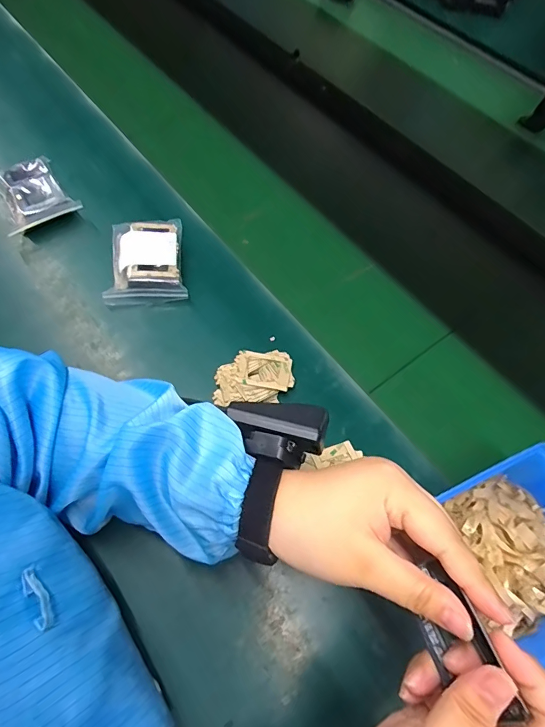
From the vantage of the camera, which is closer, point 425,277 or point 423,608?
point 423,608

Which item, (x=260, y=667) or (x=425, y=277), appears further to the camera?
(x=425, y=277)

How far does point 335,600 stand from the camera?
33.4 cm

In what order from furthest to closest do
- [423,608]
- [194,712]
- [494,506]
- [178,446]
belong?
[494,506]
[194,712]
[178,446]
[423,608]

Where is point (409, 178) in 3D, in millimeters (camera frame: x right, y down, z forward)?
(248, -337, 778)

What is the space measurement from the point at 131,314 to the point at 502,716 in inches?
16.69

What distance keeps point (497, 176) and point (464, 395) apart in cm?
47.6

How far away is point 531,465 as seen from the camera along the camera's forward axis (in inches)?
13.87

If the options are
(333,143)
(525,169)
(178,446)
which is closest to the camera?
(178,446)

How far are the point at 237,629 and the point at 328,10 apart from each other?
3.423 feet

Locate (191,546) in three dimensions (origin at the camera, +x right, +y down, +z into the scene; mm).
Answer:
(-57, 128, 278)

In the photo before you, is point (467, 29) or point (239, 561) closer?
point (239, 561)

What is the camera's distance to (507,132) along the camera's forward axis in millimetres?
712

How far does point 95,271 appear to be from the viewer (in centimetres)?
45.4

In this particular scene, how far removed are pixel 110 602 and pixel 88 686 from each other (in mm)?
59

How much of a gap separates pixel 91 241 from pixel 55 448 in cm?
28.4

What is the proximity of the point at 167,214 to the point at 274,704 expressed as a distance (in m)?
0.50

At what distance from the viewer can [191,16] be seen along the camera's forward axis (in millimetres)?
758

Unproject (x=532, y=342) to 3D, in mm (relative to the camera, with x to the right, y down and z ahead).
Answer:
(443, -34, 738)

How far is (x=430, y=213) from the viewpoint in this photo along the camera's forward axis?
0.77 metres

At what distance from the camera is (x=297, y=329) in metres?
0.44

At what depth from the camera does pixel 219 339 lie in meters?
0.43

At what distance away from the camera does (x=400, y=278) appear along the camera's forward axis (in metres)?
0.78
